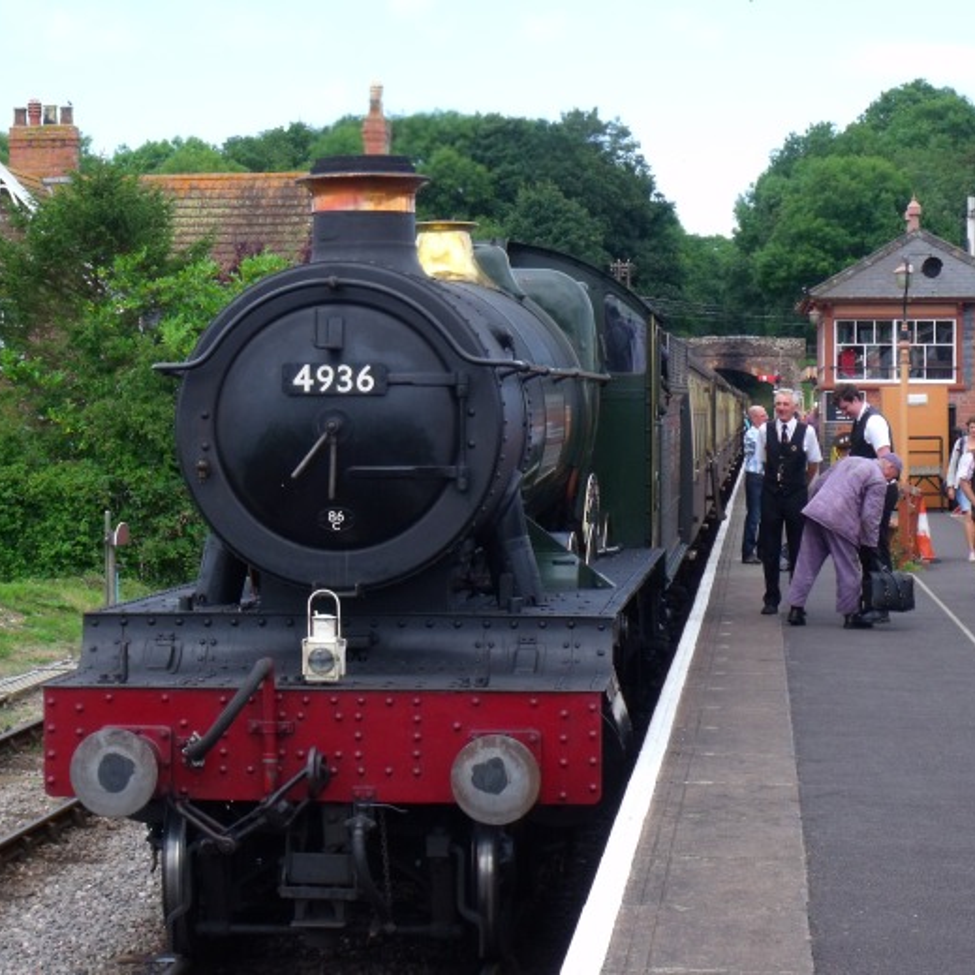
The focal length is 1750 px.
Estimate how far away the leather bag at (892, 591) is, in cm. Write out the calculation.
Endpoints: (868, 591), (915, 591)
True size ≈ 32.0 cm
Size in the image = 915 - 868 = 47 px
Depth = focal length · true size / size in the image = 1750 · 32.0 / 47 = 1191.5 cm
